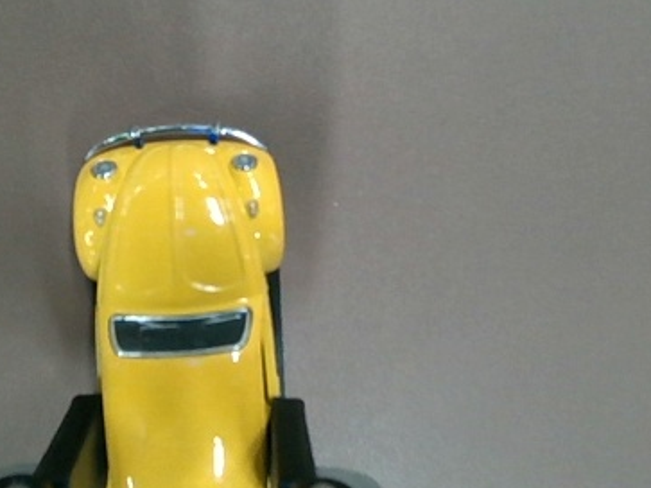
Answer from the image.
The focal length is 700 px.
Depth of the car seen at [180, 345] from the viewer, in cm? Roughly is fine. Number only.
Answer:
14
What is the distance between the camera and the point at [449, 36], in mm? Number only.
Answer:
170
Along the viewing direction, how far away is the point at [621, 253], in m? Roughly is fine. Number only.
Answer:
0.19
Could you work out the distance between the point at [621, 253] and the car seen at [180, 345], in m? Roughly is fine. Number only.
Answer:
0.12
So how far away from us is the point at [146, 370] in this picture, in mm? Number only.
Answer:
140
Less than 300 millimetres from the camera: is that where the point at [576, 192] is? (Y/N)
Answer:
Y
